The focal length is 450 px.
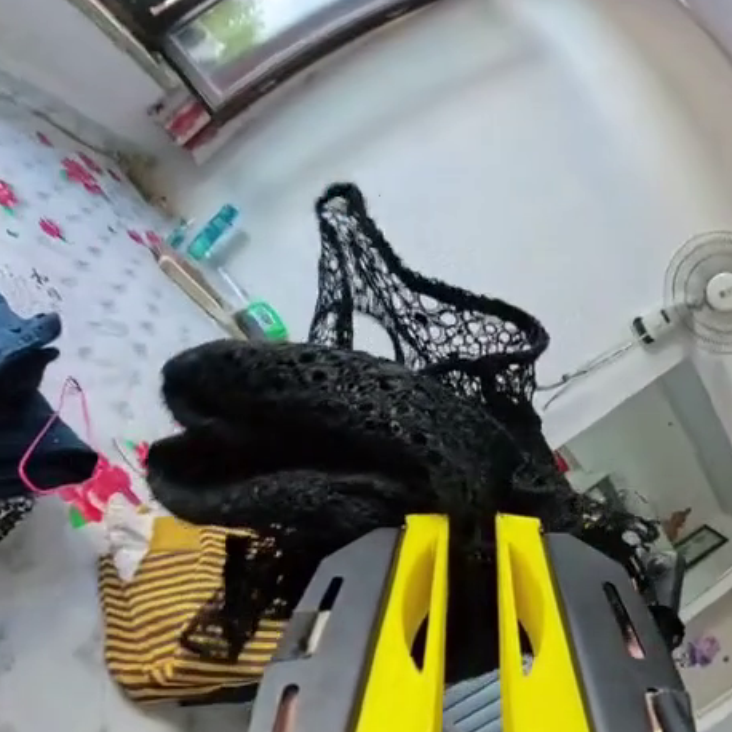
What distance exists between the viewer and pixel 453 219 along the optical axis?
175.6cm

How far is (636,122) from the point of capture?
5.338 feet

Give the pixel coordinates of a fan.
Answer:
[721, 293]

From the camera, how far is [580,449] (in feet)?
5.76

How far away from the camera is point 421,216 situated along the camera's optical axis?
177.7 centimetres

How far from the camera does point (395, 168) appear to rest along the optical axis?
5.868 ft

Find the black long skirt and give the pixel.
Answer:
(338, 440)

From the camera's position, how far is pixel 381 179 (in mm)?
1798

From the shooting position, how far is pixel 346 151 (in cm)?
181.6

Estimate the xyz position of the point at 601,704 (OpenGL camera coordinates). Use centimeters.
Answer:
(3.7, -5.4, -5.1)

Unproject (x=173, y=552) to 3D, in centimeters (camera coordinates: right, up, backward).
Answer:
(-24.0, -20.1, -49.4)

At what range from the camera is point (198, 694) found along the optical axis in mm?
349
